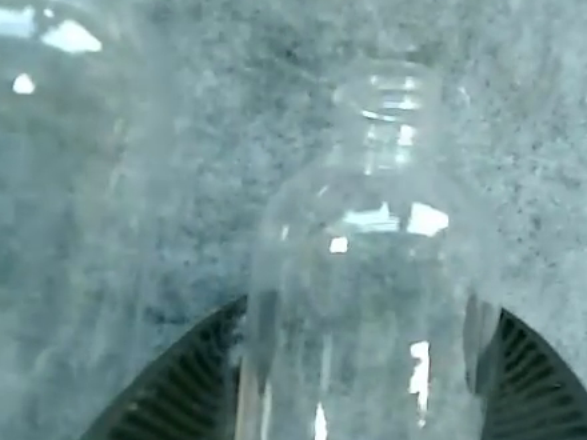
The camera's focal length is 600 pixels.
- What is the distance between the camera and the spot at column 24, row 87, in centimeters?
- 12.5 centimeters.
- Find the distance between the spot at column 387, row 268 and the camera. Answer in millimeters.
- 119 millimeters.
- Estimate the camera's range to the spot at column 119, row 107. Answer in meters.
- 0.126 meters.
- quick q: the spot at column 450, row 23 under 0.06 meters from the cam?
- No.
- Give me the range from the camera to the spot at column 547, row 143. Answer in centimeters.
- 13.5 centimeters.
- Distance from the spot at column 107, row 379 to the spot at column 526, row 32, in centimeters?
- 11.9 centimeters.
